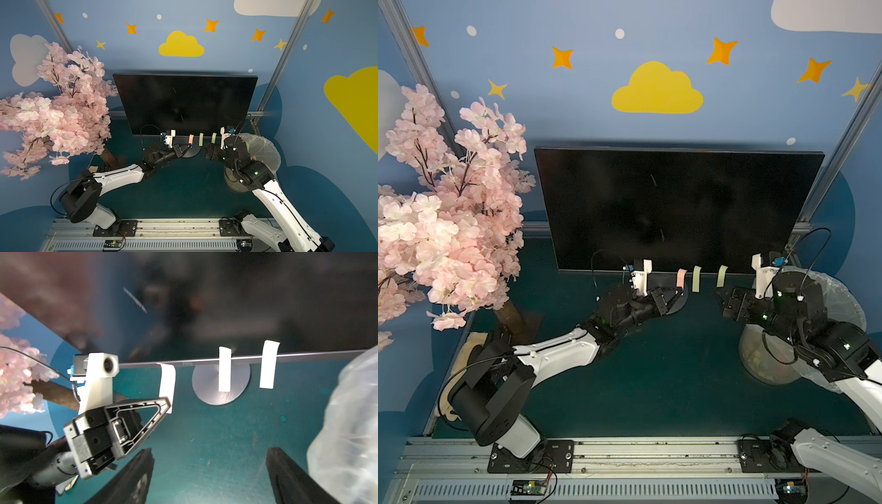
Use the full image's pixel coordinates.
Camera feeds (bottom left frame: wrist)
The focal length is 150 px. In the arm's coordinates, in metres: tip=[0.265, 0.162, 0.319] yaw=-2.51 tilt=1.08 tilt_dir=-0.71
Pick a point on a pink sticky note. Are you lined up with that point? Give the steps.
Pink sticky note: at (167, 380)
Going straight down, the gripper lands at: (257, 472)
Error right in the image ≈ -0.083 m
Error up in the image ≈ 0.100 m
Image right, in the arm's axes = (cos(yaw), sin(yaw)) = (cos(-2.51), sin(-2.51)) = (-0.807, -0.590)
Image up, in the arm's axes = (-sin(yaw), cos(yaw)) = (0.590, -0.807)
Move = error right × image right + error up × image up = -0.083 × (-0.807, -0.590) + 0.100 × (0.590, -0.807) = (0.126, -0.032) m
Target = tip + move = (0.265, 0.162) + (0.126, -0.032) = (0.391, 0.130) m
Length of the move = √(0.126² + (-0.032)²) = 0.130 m
Lined up (within 0.02 m)? 0.130 ≥ 0.02, so no
